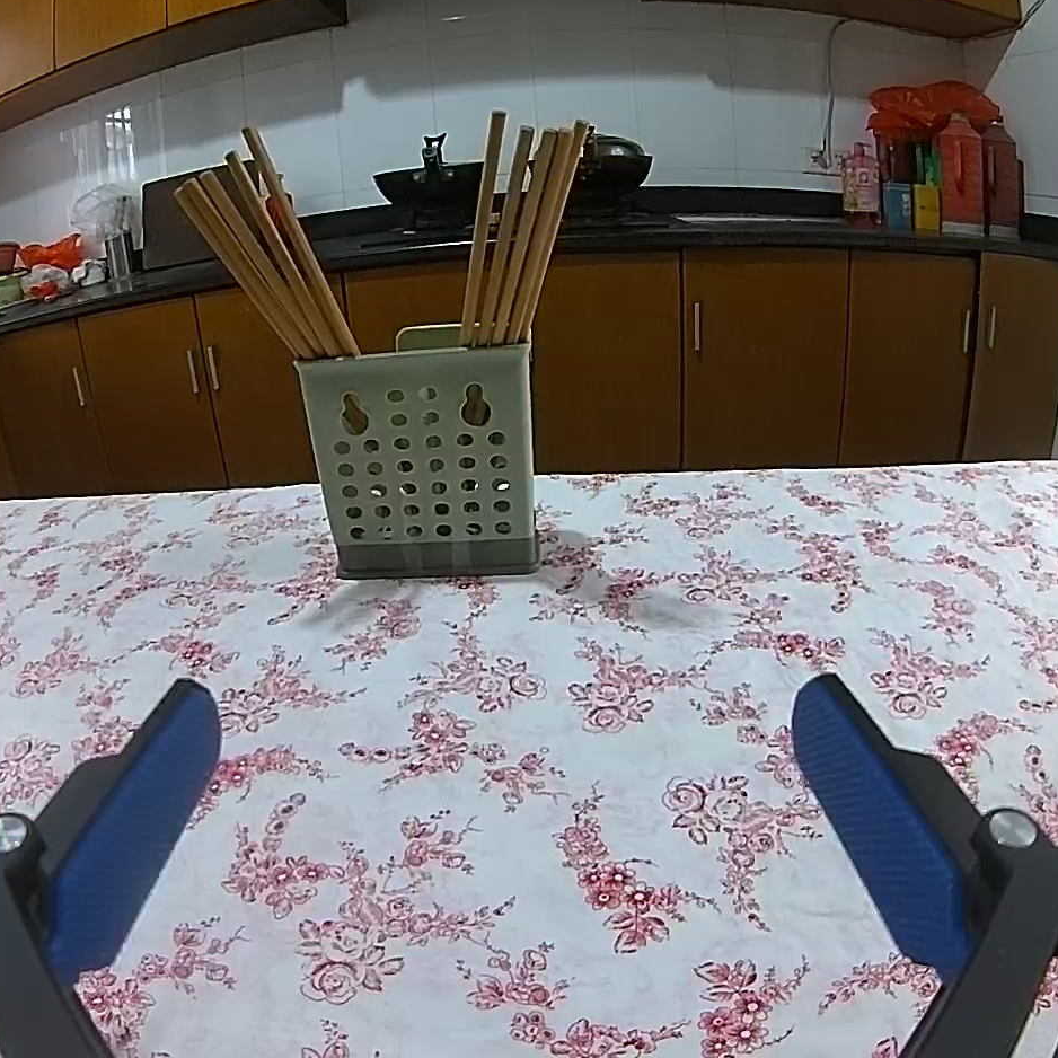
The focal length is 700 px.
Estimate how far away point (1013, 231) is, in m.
1.525
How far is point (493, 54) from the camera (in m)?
1.745
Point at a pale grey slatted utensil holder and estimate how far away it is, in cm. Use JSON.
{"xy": [432, 488], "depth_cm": 41.0}
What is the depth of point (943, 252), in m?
1.385
